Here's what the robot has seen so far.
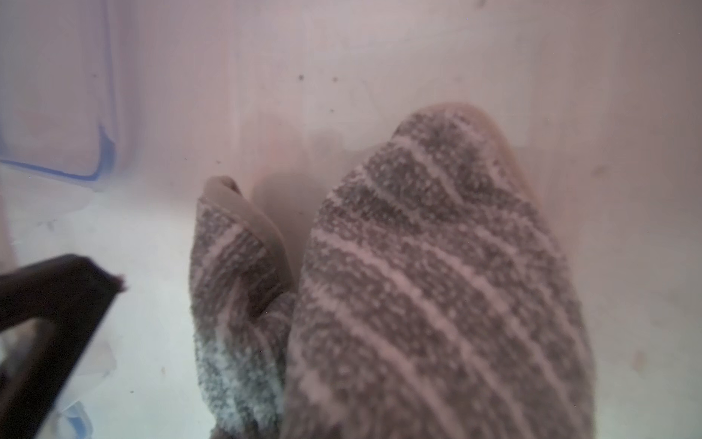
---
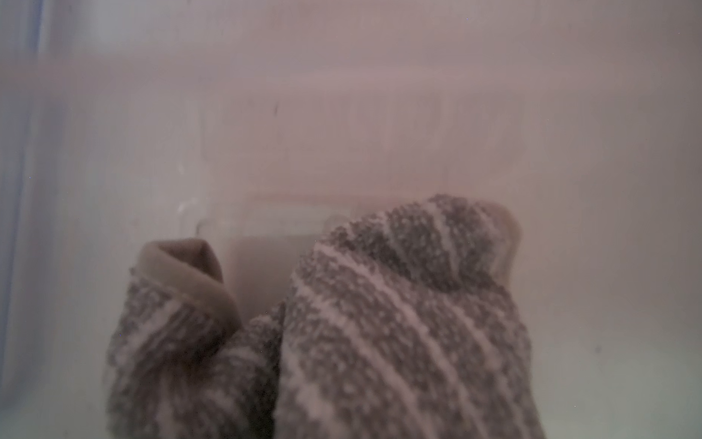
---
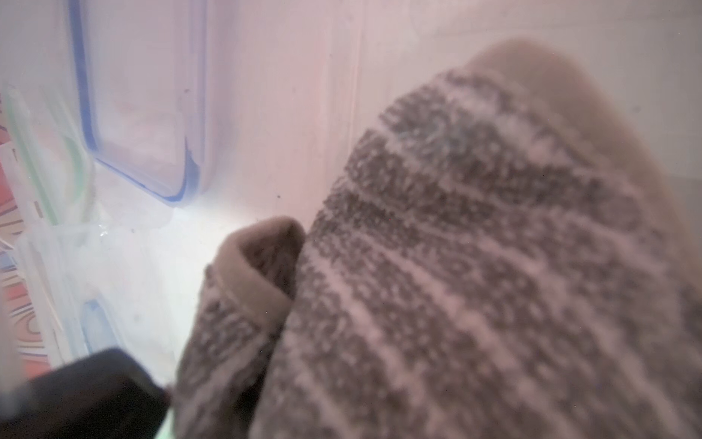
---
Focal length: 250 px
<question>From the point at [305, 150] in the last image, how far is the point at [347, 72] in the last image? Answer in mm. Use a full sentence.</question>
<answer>Going straight from the point at [305, 150] in the last image to the point at [347, 72] in the last image covers 29 millimetres.</answer>
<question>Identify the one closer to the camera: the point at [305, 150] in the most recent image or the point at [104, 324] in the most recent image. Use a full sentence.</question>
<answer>Looking at the point at [305, 150] in the most recent image and the point at [104, 324] in the most recent image, the camera sits closer to the point at [305, 150] in the most recent image.</answer>
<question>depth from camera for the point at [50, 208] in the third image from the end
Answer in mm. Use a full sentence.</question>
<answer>The camera sees the point at [50, 208] in the third image from the end at a depth of 178 millimetres.</answer>
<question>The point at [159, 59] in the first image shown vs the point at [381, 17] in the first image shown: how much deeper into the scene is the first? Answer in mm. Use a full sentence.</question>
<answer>The depth of the point at [159, 59] in the first image shown minus the depth of the point at [381, 17] in the first image shown comes out to 32 millimetres.</answer>
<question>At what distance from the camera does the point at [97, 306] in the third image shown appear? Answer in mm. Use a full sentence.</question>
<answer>The distance between the camera and the point at [97, 306] in the third image shown comes out to 263 millimetres.</answer>
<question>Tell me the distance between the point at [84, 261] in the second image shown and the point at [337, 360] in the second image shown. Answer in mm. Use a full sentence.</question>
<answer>Between the point at [84, 261] in the second image shown and the point at [337, 360] in the second image shown, the distance is 138 millimetres.</answer>
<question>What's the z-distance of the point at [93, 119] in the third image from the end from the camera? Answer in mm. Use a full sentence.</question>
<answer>Looking through the camera, the point at [93, 119] in the third image from the end is about 148 millimetres away.</answer>
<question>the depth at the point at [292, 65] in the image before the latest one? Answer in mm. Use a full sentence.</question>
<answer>The point at [292, 65] in the image before the latest one has a depth from the camera of 104 millimetres.</answer>
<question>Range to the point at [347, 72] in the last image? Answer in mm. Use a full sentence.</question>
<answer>From where the picture was taken, the point at [347, 72] in the last image is about 83 millimetres away.</answer>
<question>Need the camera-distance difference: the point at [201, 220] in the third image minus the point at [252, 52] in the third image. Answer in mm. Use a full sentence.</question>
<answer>The additional distance from the camera to the point at [201, 220] in the third image, beyond the point at [252, 52] in the third image, is 38 millimetres.</answer>
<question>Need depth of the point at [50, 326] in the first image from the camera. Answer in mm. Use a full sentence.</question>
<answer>The photo places the point at [50, 326] in the first image at a depth of 67 millimetres.</answer>
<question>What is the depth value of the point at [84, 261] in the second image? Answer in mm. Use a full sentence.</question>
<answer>Along the camera's viewing axis, the point at [84, 261] in the second image is 112 millimetres out.</answer>
